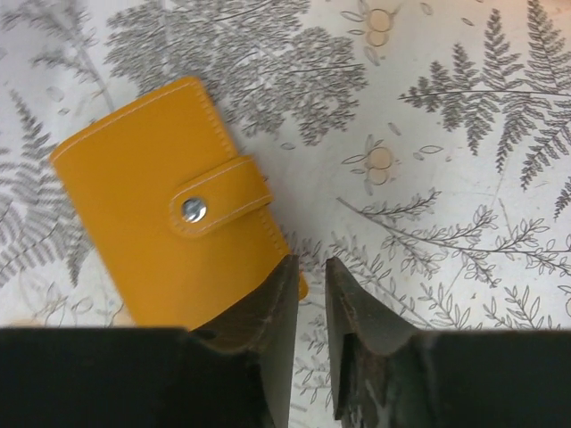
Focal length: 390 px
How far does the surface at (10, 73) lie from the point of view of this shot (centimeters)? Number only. 19.2
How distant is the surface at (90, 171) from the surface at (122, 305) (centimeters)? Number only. 6.4
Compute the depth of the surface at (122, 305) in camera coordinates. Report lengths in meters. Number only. 0.185
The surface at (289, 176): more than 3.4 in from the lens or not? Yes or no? Yes
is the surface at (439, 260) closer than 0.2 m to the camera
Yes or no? Yes
